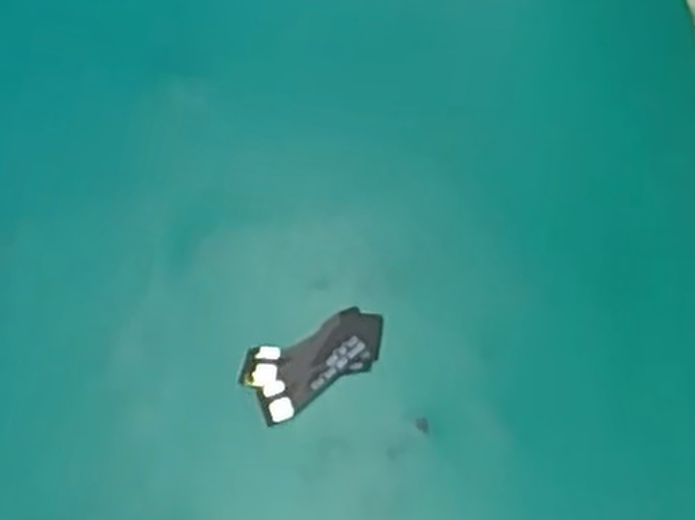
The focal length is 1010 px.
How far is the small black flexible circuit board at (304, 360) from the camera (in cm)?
27.2
